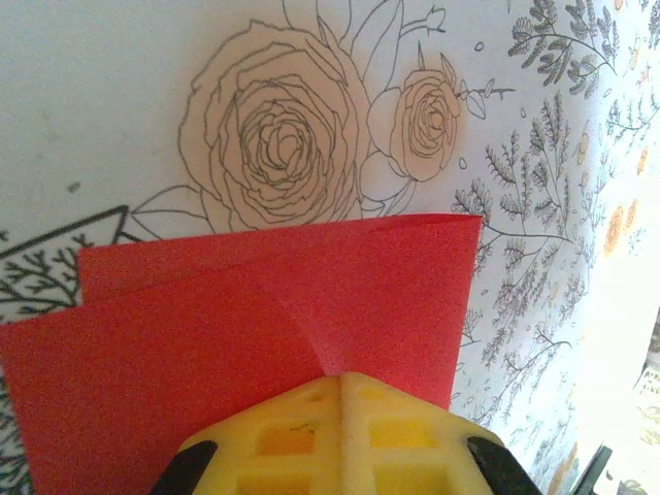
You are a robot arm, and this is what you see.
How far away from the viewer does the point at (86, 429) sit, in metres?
0.060 metres.
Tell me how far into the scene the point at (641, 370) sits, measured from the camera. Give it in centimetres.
58.7 centimetres.
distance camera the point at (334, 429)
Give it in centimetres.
6.7 centimetres.
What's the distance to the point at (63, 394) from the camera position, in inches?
2.2 inches.
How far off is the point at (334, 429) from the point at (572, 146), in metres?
0.161 metres.
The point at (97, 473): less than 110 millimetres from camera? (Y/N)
Y.
